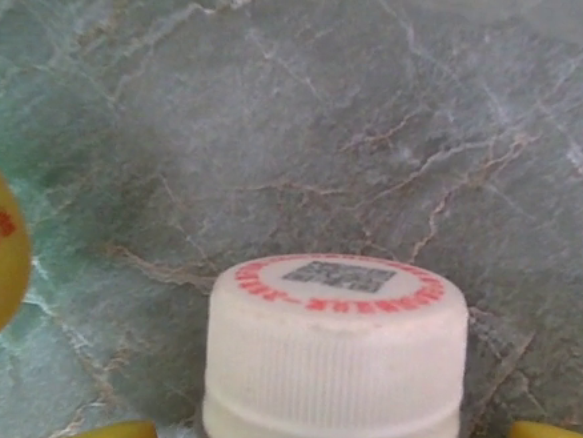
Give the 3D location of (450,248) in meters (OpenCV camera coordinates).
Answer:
(0.026, 0.005, 0.084)

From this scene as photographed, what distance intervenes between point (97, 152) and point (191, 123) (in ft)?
0.058

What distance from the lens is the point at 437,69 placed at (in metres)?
0.080

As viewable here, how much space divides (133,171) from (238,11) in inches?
1.25

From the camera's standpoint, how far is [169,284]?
0.094m

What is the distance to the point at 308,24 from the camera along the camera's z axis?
8.3cm

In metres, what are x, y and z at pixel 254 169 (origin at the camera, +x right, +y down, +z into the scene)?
(-0.006, -0.008, 0.088)

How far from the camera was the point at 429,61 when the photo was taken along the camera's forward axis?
80 mm

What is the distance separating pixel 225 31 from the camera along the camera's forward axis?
0.086 m

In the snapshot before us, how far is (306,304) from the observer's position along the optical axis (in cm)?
7.0

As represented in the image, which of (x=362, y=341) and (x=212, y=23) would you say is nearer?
(x=362, y=341)

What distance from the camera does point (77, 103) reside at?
0.092 meters

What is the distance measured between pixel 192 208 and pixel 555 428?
2.82 inches

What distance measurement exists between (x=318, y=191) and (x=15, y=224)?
45 millimetres

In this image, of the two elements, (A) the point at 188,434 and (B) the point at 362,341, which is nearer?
(B) the point at 362,341

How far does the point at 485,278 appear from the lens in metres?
0.083

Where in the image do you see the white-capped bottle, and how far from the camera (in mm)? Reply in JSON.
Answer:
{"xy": [333, 364], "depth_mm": 65}

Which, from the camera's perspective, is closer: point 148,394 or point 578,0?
point 578,0
